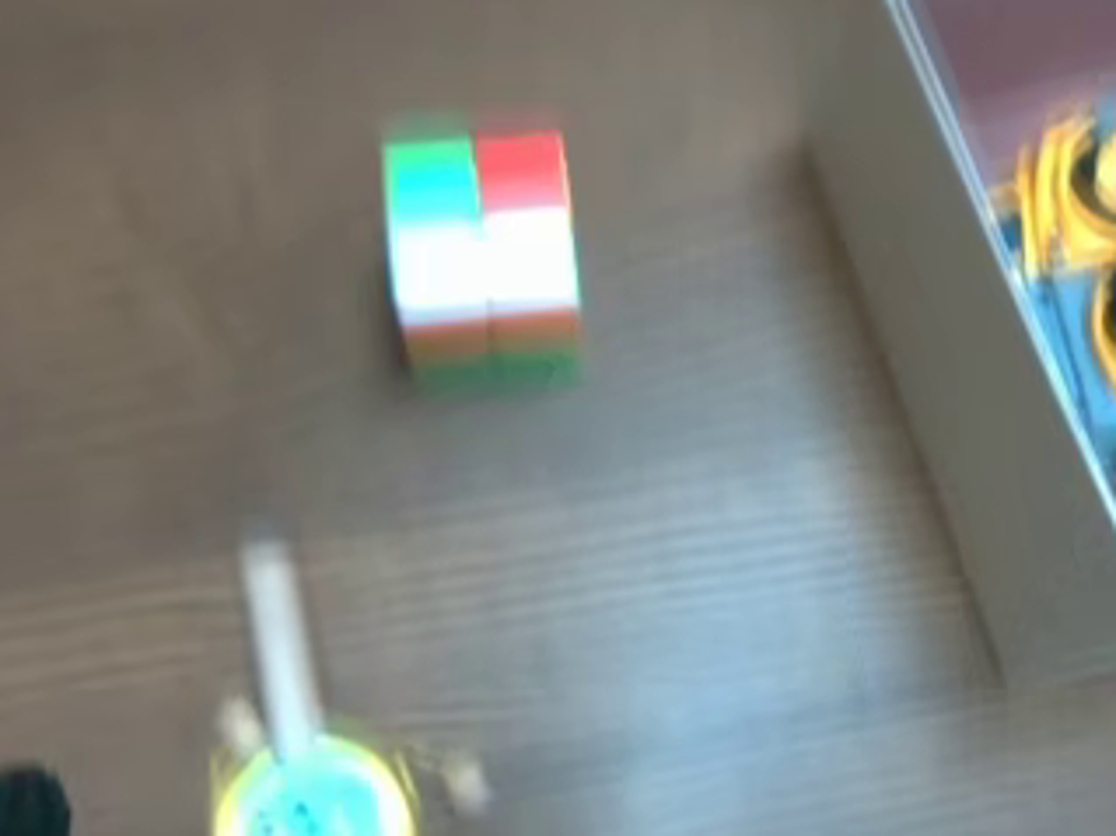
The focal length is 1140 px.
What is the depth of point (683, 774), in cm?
31.1
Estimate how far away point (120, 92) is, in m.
0.376
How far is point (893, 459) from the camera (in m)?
0.346
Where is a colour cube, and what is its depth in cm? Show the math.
Position in the image: (477, 180)
Opposite edges: (472, 134), (493, 381)
Size in pixels = √((493 − 472)² + (381 − 134)²) = 248 px
Real size ≈ 7.2 cm
Depth = focal length × real size / size in pixels = 1140 × 7.2 / 248 = 33.1 cm
